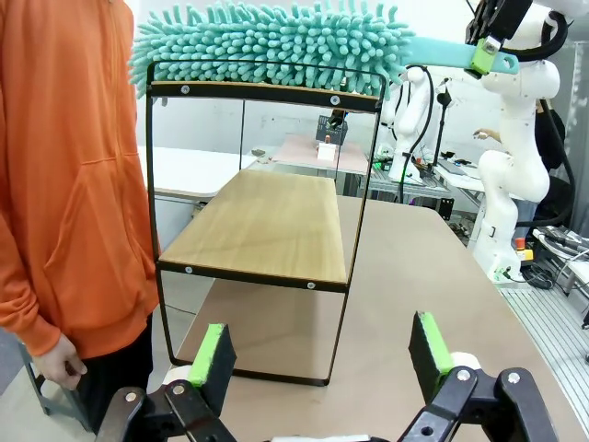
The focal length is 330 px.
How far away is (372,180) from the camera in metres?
2.003

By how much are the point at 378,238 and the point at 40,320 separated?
29.60 inches

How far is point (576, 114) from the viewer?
2346 mm

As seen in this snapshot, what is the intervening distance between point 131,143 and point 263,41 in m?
0.393

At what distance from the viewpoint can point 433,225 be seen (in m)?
0.958

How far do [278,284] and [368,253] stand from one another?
44.9 centimetres

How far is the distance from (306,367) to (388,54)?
382 millimetres

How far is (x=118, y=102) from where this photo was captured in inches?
18.44

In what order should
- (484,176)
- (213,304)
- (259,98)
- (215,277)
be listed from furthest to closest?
(484,176) > (213,304) > (215,277) > (259,98)

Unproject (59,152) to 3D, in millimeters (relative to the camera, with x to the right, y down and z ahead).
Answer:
(-330, -116, 359)

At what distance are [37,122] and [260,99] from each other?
31.1 cm

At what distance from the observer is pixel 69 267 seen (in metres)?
0.418

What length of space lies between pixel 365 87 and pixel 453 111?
142.69 inches

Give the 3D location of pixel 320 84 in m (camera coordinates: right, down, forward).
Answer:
(0.016, -0.128, 0.257)

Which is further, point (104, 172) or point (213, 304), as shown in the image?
point (213, 304)

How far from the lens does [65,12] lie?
0.289 metres

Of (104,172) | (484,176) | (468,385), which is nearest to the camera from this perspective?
(468,385)

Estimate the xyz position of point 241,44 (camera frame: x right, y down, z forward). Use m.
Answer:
(-0.050, -0.162, 0.245)

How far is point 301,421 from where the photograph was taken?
344 millimetres

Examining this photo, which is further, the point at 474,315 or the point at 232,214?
the point at 474,315

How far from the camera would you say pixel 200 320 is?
0.484 m

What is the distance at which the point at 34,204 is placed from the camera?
0.347 meters

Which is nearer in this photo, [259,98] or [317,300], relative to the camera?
[259,98]
